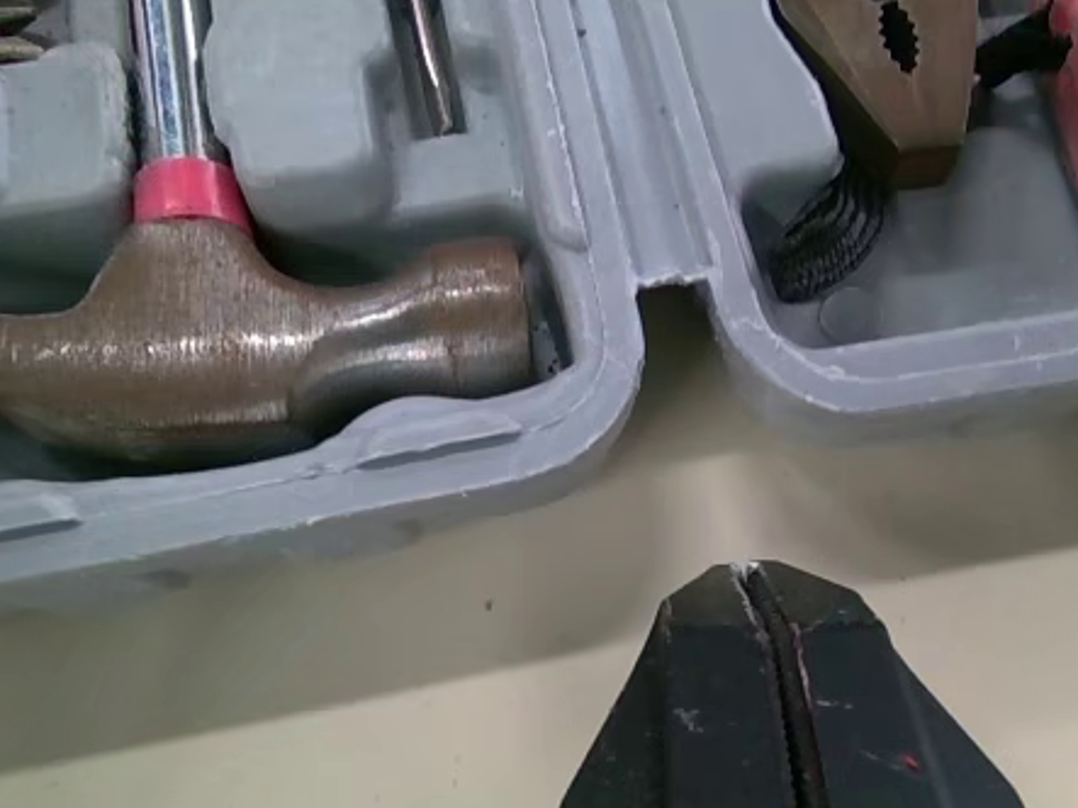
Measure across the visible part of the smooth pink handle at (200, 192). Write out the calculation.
Real size ≈ 1.1 cm
Opposite edges: (135, 185), (241, 197)
Size in pixels = sqrt((241 - 135)^2 + (197 - 185)^2) = 107 px
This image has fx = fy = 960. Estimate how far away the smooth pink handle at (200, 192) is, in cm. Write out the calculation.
Depth = focal length * real size / size in pixels = 960 * 1.1 / 107 = 9.9 cm
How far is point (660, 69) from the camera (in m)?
0.111
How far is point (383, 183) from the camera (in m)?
0.110
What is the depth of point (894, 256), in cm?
11.8
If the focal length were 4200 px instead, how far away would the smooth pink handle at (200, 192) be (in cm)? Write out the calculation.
Depth = focal length * real size / size in pixels = 4200 * 1.1 / 107 = 43.2 cm
